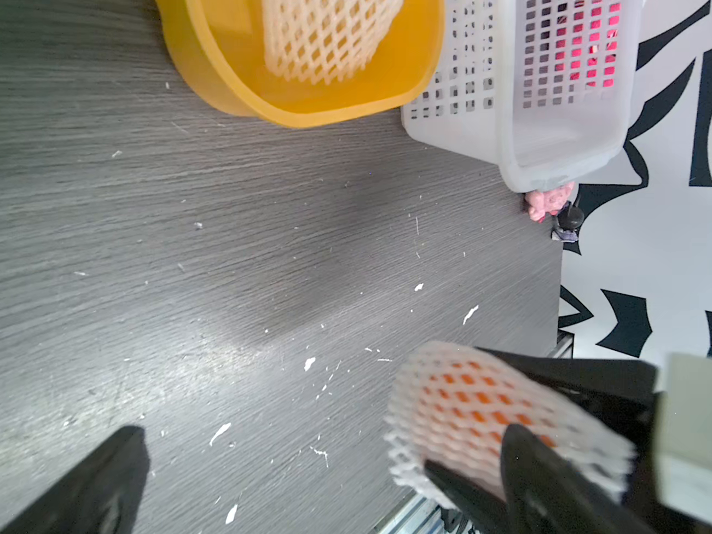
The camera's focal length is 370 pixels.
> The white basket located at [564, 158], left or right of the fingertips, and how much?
193 millimetres to the right
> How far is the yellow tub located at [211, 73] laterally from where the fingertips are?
41 millimetres to the left
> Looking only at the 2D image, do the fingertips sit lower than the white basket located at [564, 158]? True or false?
true
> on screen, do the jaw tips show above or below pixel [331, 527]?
above
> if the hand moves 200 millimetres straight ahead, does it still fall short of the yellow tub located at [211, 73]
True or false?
false
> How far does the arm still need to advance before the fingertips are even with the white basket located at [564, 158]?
about 216 millimetres
